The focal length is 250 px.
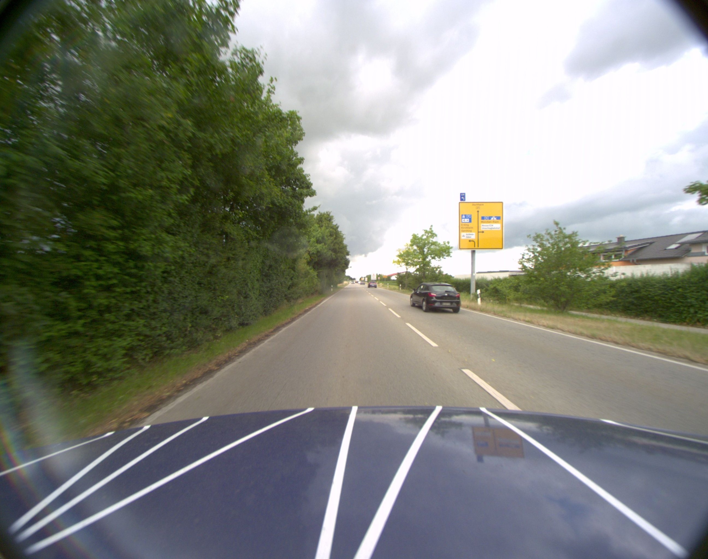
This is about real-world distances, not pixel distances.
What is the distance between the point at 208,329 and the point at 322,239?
55.8ft

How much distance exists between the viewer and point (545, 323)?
29.0 ft

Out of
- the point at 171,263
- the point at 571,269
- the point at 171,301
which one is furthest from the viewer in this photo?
the point at 571,269

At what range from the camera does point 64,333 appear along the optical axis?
3321 mm

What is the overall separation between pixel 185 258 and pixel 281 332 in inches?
169

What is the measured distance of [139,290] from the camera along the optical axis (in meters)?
4.15

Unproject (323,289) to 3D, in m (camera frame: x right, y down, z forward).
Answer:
(-4.04, 0.94, 31.74)

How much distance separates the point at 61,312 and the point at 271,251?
813 centimetres

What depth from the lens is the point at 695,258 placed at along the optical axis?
70.3 ft

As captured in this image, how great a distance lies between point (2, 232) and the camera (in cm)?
232

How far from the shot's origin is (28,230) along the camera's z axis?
2.43 meters

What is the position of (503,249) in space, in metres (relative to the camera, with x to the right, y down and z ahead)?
(10.94, -2.40, 18.37)

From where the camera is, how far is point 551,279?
995 cm

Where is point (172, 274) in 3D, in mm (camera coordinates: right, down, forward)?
(-3722, -148, 5067)

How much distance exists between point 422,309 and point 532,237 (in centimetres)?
596

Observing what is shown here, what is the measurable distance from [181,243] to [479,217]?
18703mm

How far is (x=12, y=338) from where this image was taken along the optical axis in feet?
8.61

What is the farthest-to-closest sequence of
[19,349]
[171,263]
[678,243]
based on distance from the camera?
[678,243] > [171,263] > [19,349]

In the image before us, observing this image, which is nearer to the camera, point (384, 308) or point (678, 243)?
point (384, 308)

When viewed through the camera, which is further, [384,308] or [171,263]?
[384,308]

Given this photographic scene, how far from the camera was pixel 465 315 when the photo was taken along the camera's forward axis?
10.7 m

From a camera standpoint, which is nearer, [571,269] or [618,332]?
[618,332]

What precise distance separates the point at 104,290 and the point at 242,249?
179 inches
